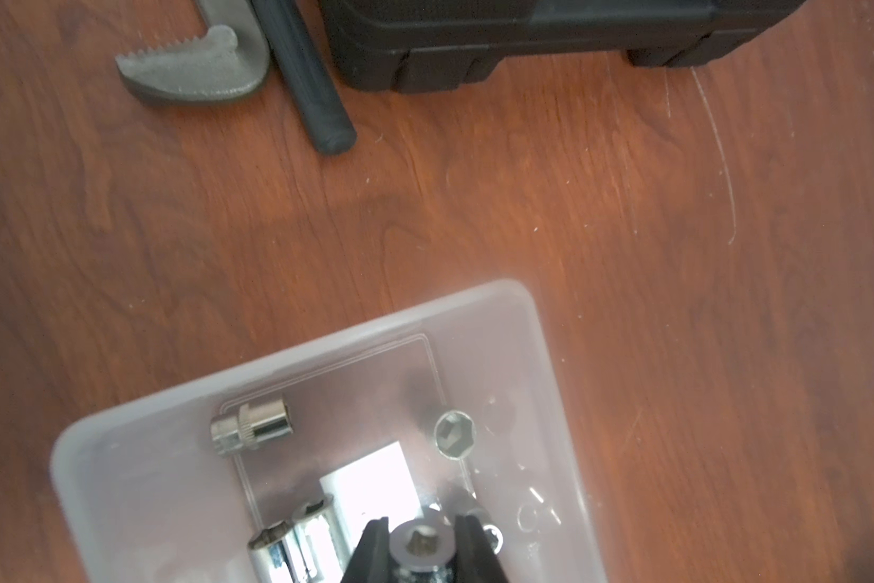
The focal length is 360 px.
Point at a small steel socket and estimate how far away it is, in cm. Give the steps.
Position in the image: (243, 428)
Endpoints: (241, 405), (259, 446)
Size in the image = √((259 - 241)² + (446 - 405)²) = 45 px
True size ≈ 1.6 cm
Depth = focal length × true size / size in the image = 360 × 1.6 / 45 = 12.8 cm
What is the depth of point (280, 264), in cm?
14.8
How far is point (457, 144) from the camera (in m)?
0.172
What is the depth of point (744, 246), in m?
0.227
